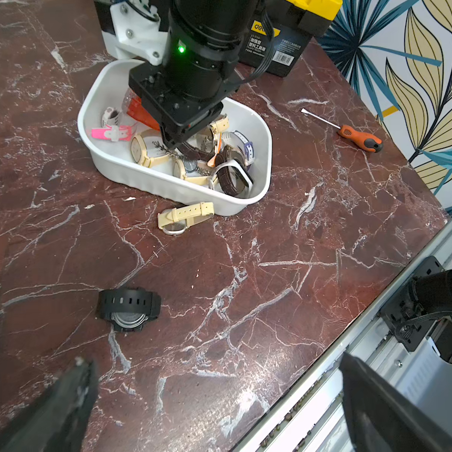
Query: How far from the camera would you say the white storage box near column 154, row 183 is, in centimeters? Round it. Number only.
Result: 32
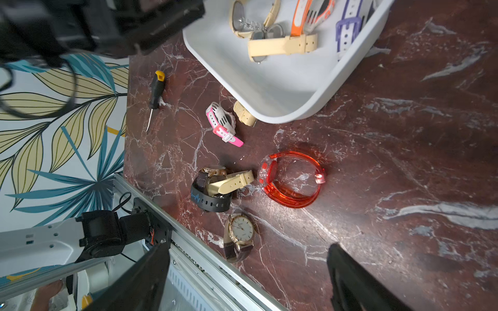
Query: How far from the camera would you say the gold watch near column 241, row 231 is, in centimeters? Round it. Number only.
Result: 25
